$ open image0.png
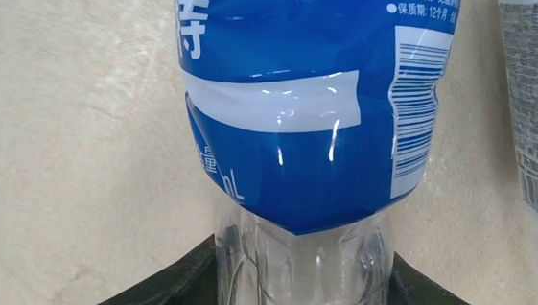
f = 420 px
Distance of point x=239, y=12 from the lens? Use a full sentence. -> The camera is separated from point x=239, y=12 by 0.075 m.
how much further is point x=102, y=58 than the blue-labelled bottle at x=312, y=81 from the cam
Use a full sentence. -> The difference in camera distance, point x=102, y=58 minus the blue-labelled bottle at x=312, y=81, is 0.078 m.
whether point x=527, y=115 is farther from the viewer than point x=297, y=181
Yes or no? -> yes
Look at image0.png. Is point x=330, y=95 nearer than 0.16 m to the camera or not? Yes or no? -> yes
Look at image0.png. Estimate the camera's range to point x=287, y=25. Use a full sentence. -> As far as I can tell, point x=287, y=25 is 0.073 m from the camera.
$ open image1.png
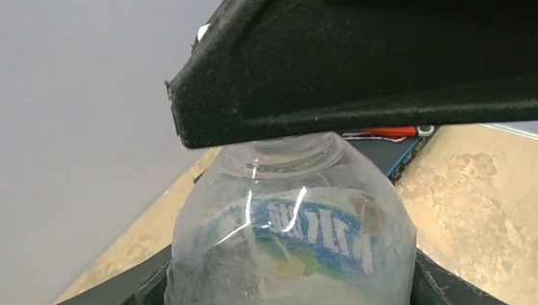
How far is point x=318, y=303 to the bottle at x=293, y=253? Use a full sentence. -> Between point x=318, y=303 and the bottle at x=293, y=253, the distance is 0.013 m.
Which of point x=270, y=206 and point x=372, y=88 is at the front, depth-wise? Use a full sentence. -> Of point x=270, y=206 and point x=372, y=88, the camera is closer to point x=372, y=88.
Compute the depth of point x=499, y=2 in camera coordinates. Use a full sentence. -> In this image, the depth of point x=499, y=2 is roughly 0.063 m.
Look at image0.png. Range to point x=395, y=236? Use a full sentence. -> In camera coordinates, point x=395, y=236 has a depth of 0.161 m.
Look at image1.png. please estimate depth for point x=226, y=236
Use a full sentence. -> The depth of point x=226, y=236 is 0.093 m.
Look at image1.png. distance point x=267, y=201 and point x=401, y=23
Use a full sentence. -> The actual distance between point x=267, y=201 and point x=401, y=23 is close to 0.047 m.
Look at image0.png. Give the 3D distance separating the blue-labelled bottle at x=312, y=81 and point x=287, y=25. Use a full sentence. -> The segment joining the blue-labelled bottle at x=312, y=81 and point x=287, y=25 has a length of 0.011 m.
